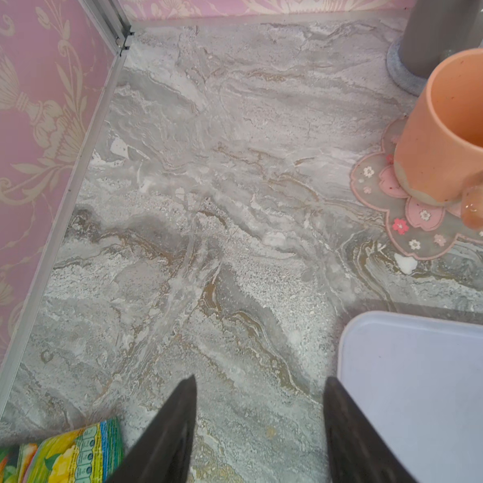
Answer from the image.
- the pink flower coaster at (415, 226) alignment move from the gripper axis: 6 inches right, 1 inch down
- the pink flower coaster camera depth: 11 inches
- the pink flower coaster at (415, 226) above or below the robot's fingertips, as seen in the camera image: above
